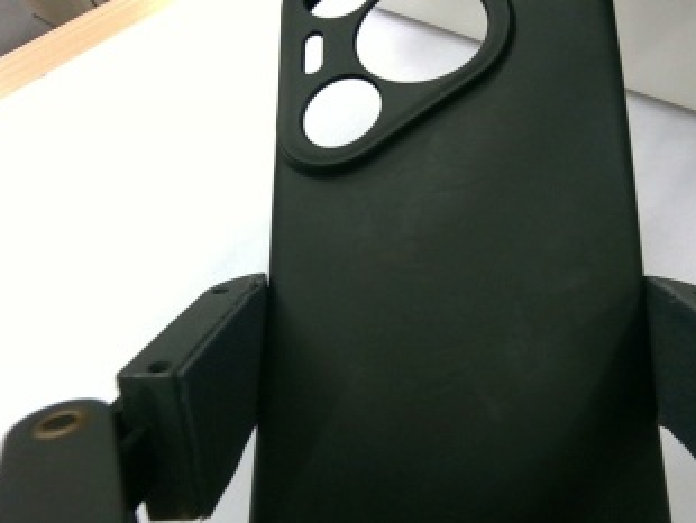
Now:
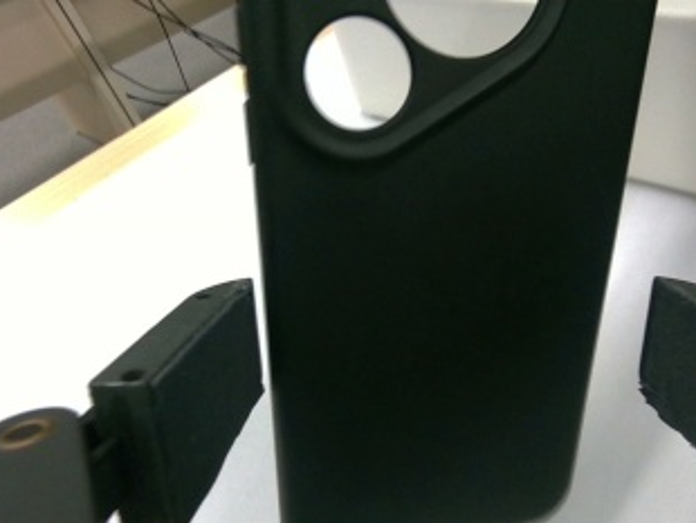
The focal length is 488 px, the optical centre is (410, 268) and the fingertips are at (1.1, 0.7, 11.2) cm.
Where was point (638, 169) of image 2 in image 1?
[654, 90]
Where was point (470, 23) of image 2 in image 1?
out of view
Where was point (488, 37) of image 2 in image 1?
out of view
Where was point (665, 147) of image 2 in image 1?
[683, 71]
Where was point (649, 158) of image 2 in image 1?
[667, 80]
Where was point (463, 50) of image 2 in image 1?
out of view
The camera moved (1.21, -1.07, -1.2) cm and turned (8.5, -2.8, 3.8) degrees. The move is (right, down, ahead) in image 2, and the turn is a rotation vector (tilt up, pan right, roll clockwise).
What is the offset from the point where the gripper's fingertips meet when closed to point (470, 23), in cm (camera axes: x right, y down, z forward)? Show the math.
In image 1: out of view, so can't triangulate
Depth ≈ 26.3 cm
Right of the camera = (x − centre x) × depth ÷ focal length = (470 − 410) × 26.3 ÷ 488 = 3.2 cm
Down from the camera = (y − centre y) × depth ÷ focal length = (23 − 268) × 26.3 ÷ 488 = -13.2 cm
Offset = (right, down, depth) − fingertips = (3.2, -13.2, 26.3) − (1.1, 0.7, 11.2) = (2.1, -13.9, 15.1) cm
Between the fingers? no
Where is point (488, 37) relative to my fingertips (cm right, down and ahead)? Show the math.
In image 1: out of view, so can't triangulate
Depth ≈ 26.3 cm
Right of the camera ≈ 4.2 cm
Down from the camera ≈ -12.6 cm
Offset = (right, down, depth) − fingertips = (4.2, -12.6, 26.3) − (1.1, 0.7, 11.2) = (3.1, -13.3, 15.1) cm
Between the fingers? no
